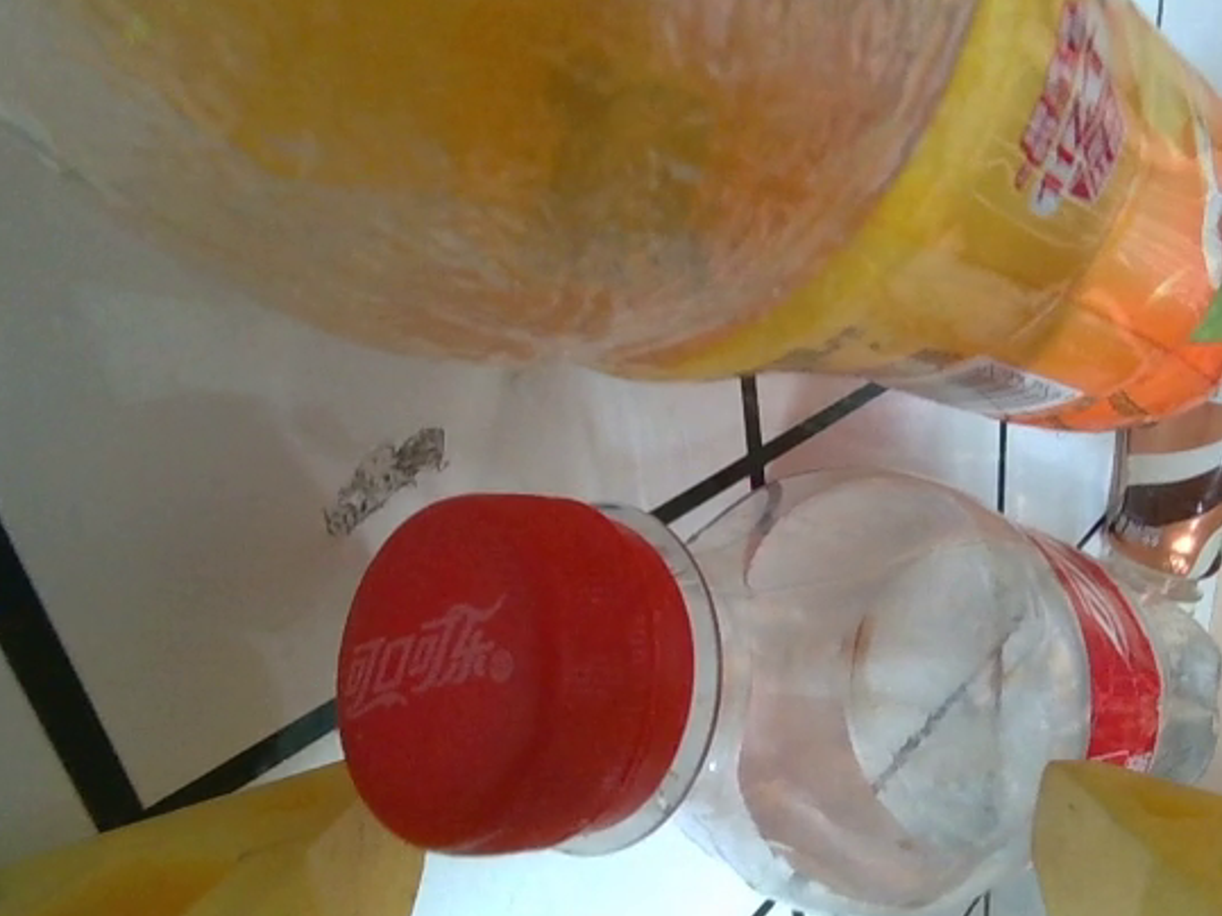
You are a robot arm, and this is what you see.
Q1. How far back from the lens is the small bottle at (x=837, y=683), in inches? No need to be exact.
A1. Close to 4 in.

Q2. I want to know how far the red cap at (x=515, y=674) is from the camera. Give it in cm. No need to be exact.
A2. 6 cm from the camera.

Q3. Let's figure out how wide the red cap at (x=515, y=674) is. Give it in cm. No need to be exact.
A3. roughly 3 cm

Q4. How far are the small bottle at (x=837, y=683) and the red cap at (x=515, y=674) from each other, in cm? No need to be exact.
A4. About 5 cm.

